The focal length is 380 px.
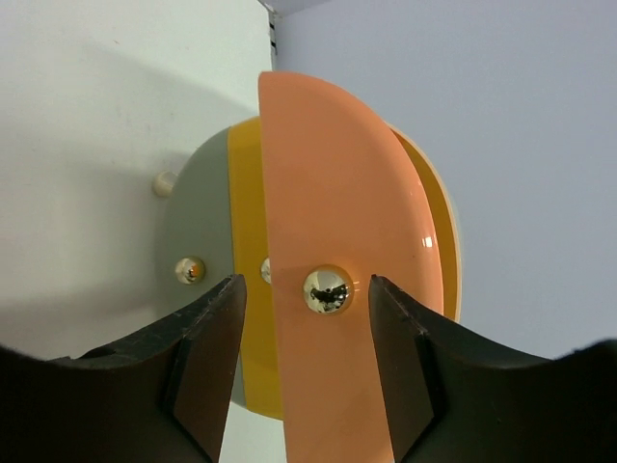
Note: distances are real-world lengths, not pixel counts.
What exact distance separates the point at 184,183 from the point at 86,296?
4.36 inches

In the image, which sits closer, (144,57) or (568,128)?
(144,57)

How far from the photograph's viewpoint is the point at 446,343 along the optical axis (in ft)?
0.259

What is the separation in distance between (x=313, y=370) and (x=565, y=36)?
53.1cm

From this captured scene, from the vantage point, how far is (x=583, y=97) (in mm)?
463

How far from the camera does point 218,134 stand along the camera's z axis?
296 mm

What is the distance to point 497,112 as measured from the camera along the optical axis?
503 mm

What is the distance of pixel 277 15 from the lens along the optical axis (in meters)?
0.618

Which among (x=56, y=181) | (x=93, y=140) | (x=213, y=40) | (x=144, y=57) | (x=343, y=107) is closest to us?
(x=343, y=107)

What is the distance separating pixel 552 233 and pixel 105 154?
51.1cm

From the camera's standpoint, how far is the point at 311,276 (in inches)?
6.66

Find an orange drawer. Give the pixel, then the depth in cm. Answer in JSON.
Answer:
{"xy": [337, 193], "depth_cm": 16.2}

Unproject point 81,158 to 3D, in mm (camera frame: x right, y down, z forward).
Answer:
(-166, -53, 279)

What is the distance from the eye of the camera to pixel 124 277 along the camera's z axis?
1.005 ft

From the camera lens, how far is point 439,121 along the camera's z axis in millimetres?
533

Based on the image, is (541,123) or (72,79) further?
(541,123)

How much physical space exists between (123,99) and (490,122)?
44.5cm

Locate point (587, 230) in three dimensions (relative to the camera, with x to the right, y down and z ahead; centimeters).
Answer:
(34.9, 0.0, 46.4)
